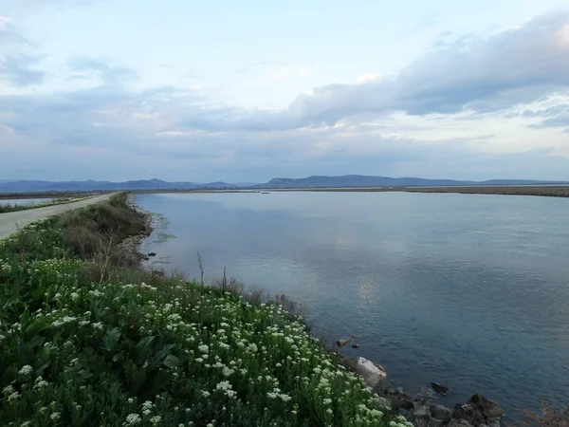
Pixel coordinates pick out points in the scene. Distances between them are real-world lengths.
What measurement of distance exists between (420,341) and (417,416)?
5.60 meters

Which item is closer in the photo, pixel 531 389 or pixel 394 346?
pixel 531 389

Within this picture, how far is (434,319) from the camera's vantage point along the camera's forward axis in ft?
54.2

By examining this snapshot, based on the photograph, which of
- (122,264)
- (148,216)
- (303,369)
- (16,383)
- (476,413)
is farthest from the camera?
(148,216)

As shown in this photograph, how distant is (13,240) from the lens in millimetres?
15875

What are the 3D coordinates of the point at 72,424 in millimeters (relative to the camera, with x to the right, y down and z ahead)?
(-2387, 2376, 4301)

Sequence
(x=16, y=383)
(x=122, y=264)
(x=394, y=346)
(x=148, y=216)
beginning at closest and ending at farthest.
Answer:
(x=16, y=383), (x=394, y=346), (x=122, y=264), (x=148, y=216)

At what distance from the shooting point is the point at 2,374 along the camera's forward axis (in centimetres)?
502

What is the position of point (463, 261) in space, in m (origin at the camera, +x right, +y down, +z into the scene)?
(13.15, 3.52, 28.09)

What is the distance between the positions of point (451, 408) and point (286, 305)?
25.4ft

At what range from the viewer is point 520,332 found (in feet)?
49.0

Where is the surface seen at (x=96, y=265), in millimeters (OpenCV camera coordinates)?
(-5818, 1597, 11805)

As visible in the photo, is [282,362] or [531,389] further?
[531,389]

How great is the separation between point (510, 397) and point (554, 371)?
8.07 feet

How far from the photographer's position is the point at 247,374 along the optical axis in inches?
264

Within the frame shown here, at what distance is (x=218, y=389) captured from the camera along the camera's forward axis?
572 centimetres

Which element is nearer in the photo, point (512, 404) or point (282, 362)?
point (282, 362)

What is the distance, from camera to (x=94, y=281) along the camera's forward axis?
10.8 m

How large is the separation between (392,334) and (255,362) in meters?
9.21

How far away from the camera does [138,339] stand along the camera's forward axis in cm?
684

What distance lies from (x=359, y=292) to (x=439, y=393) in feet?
31.6

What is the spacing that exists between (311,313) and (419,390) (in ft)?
21.8

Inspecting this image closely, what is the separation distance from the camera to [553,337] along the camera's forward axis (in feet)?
47.3
